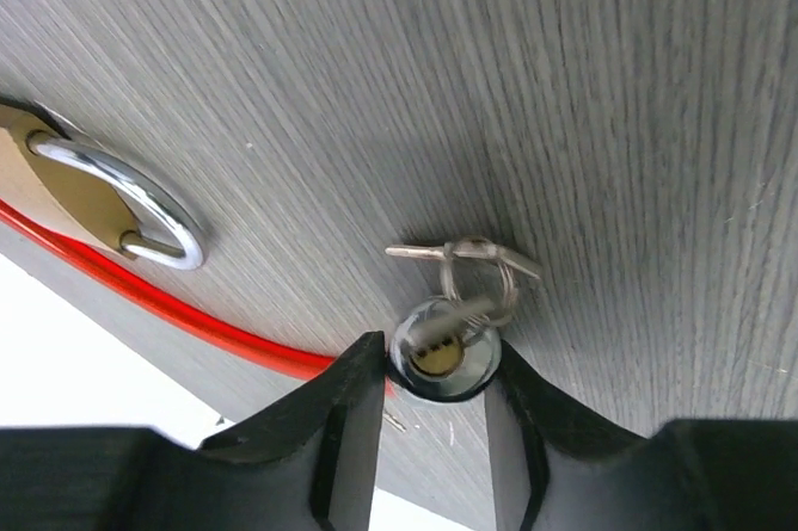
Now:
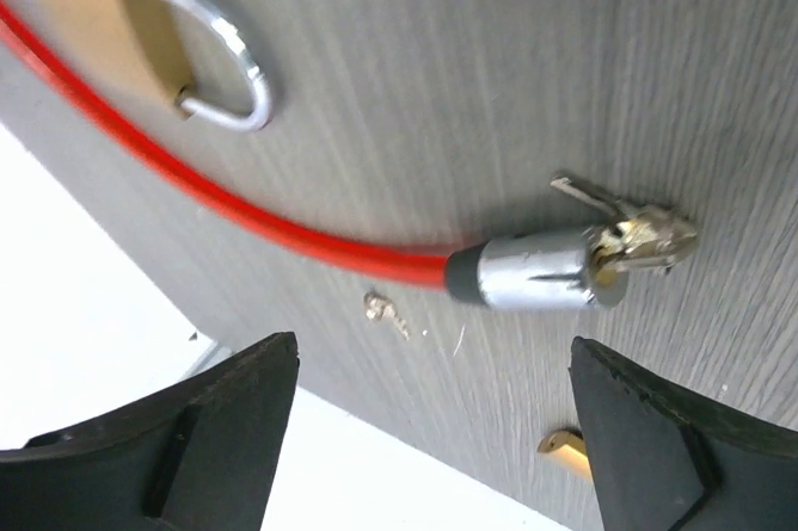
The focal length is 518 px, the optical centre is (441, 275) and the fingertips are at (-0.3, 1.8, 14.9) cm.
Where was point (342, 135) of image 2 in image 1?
[278, 264]
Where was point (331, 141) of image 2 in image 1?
[271, 269]
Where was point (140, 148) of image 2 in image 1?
[110, 279]
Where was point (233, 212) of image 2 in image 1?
[204, 332]
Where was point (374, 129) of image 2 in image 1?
[304, 259]
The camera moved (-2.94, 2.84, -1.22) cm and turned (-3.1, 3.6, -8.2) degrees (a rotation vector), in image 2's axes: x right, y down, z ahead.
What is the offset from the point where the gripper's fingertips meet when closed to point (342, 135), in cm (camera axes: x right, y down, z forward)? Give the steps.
In image 1: (278, 264)
Lens distortion: small
With the camera's turn undone = (278, 264) rotated by (3.1, -3.6, 8.2) degrees = (246, 209)
Disparity in x = 246 − 342 = -96 px
Pixels from centre = 246 − 441 = -195 px
Depth = (focal length × move right − pixels from centre × move ahead) ÷ disparity = (518 × (-2.94) − (-195) × (-1.22)) ÷ (-96) = (-1522.92 − 237.9) ÷ (-96) = -1760.82 ÷ (-96) = 18.3 cm
Right of the camera = (x − centre x) × depth ÷ focal length = (342 − 441) × 18.3 ÷ 518 = -3.5 cm
Down from the camera = (y − centre y) × depth ÷ focal length = (135 − 275) × 18.3 ÷ 518 = -4.9 cm
From the fingertips = (right, down, depth) − fingertips = (-3.5, -4.9, 18.3) − (-0.3, 1.8, 14.9) = (-3.2, -6.7, 3.4) cm
Between the fingers? no
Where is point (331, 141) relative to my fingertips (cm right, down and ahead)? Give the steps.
In image 1: (271, 269)
Lens distortion: small
With the camera's turn undone = (271, 269) rotated by (3.1, -3.6, 8.2) degrees = (238, 213)
Disparity in x = 238 − 331 = -93 px
Pixels from centre = 238 − 441 = -203 px
Depth = (focal length × move right − pixels from centre × move ahead) ÷ disparity = (518 × (-2.94) − (-203) × (-1.22)) ÷ (-93) = (-1522.92 − 247.66) ÷ (-93) = -1770.58 ÷ (-93) = 19.0 cm
Right of the camera = (x − centre x) × depth ÷ focal length = (331 − 441) × 19.0 ÷ 518 = -4.0 cm
Down from the camera = (y − centre y) × depth ÷ focal length = (141 − 275) × 19.0 ÷ 518 = -4.9 cm
From the fingertips = (right, down, depth) − fingertips = (-4.0, -4.9, 19.0) − (-0.3, 1.8, 14.9) = (-3.7, -6.7, 4.1) cm
Between the fingers? no
